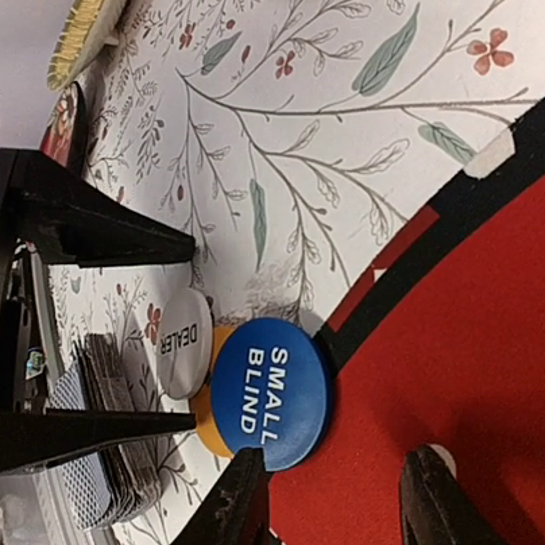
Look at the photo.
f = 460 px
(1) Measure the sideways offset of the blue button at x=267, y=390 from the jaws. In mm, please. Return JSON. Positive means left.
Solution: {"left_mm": 19}
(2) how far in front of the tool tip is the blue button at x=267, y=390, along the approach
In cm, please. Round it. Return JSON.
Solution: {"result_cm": 4}
